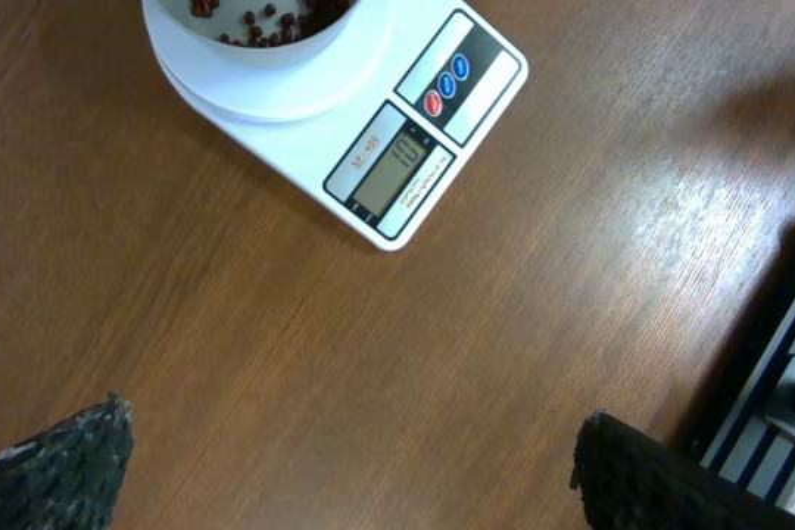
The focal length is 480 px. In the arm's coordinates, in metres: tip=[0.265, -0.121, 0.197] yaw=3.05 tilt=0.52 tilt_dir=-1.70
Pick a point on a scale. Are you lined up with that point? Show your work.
Scale: pixel (368, 118)
Spot straight below the gripper: (351, 339)
Offset right in the image ~ 0.009 m
Offset up in the image ~ 0.133 m
Image right, in the arm's axes = (cos(yaw), sin(yaw)) = (cos(3.05), sin(3.05)) = (-0.996, 0.091)
Image up, in the arm's axes = (-sin(yaw), cos(yaw)) = (-0.091, -0.996)
Move = offset right * image right + offset up * image up = 0.009 * (-0.996, 0.091) + 0.133 * (-0.091, -0.996) = (-0.021, -0.132) m
New position = tip + move = (0.265, -0.121) + (-0.021, -0.132) = (0.244, -0.253) m
Length of the move = sqrt((-0.021)**2 + (-0.132)**2) = 0.134 m
Lined up (within 0.02 m)? 0.134 >= 0.02, so no
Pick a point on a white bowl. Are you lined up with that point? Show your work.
White bowl: pixel (280, 56)
Spot straight below the gripper: (351, 339)
Offset right in the image ~ -0.037 m
Offset up in the image ~ 0.143 m
Image right, in the arm's axes = (cos(yaw), sin(yaw)) = (cos(3.05), sin(3.05)) = (-0.996, 0.091)
Image up, in the arm's axes = (-sin(yaw), cos(yaw)) = (-0.091, -0.996)
Move = offset right * image right + offset up * image up = -0.037 * (-0.996, 0.091) + 0.143 * (-0.091, -0.996) = (0.024, -0.146) m
New position = tip + move = (0.265, -0.121) + (0.024, -0.146) = (0.289, -0.267) m
Length of the move = sqrt(0.024**2 + (-0.146)**2) = 0.148 m
Lined up (within 0.02 m)? 0.148 >= 0.02, so no
